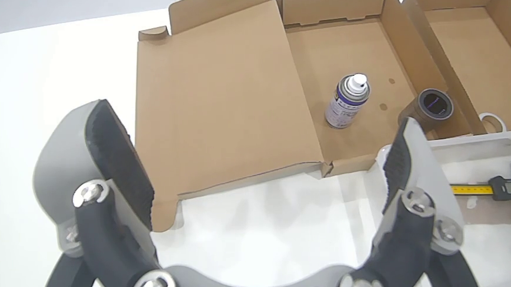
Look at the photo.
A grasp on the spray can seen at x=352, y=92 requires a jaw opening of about 3.9 cm.
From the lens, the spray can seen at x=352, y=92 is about 36.7 cm away.
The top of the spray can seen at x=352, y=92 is 11.4 cm above the tabletop.
